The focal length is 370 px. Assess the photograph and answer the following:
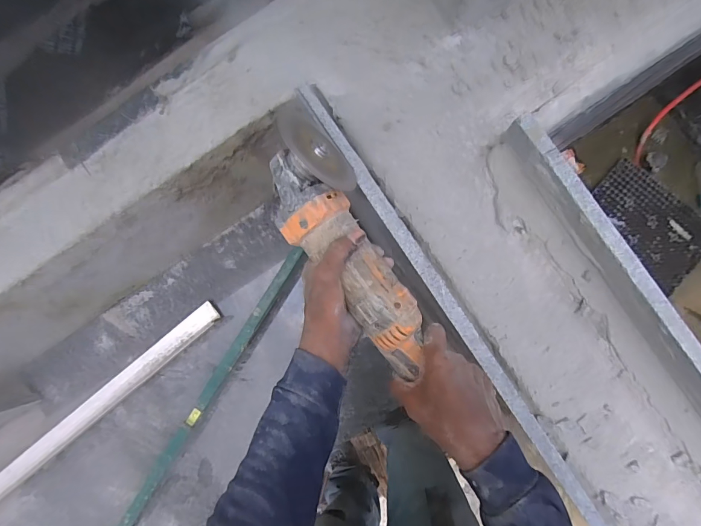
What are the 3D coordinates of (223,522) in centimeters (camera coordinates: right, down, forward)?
(-10.8, 22.0, 31.5)

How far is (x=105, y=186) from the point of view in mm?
511

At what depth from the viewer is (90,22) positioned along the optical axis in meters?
1.308

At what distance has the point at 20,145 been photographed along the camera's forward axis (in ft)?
5.153

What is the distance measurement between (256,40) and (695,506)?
813 millimetres

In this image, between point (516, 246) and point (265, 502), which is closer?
point (265, 502)

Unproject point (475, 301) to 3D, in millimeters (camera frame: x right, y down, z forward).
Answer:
(161, 50, 481)

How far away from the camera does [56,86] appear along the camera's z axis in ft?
4.749

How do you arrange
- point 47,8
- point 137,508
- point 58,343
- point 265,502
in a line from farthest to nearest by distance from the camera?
point 47,8, point 58,343, point 137,508, point 265,502

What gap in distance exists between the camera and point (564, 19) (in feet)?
1.605

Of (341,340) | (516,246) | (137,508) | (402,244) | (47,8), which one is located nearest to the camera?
(341,340)

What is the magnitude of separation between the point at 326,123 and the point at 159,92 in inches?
10.02

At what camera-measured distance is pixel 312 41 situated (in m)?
0.507

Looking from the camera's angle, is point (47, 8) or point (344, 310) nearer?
point (344, 310)

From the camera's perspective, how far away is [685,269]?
4.837 ft

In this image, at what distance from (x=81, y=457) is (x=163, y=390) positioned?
24.1cm

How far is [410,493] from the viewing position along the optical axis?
587mm

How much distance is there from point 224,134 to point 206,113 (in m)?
0.039

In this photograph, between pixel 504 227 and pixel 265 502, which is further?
pixel 504 227

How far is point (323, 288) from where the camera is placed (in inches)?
14.46

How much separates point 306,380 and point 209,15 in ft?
5.639

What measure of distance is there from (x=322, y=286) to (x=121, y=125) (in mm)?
389

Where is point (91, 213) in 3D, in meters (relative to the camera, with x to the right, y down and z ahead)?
(-0.358, -0.068, 0.514)
